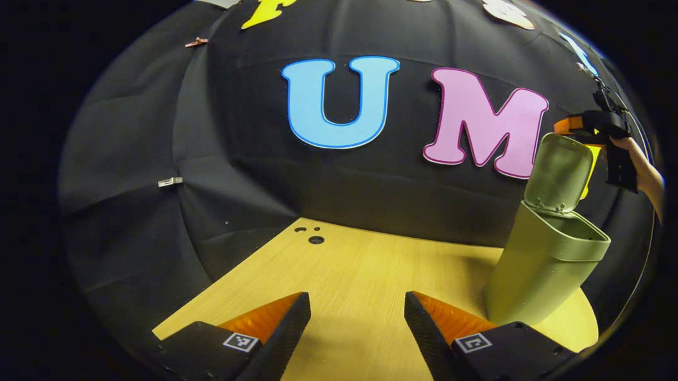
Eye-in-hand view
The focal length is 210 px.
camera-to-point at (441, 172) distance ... 20.3 inches
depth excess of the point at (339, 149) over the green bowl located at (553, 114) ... can't see any green bowl
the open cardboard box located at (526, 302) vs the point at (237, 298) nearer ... not in this picture
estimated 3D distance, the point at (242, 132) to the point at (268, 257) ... 19.6 inches
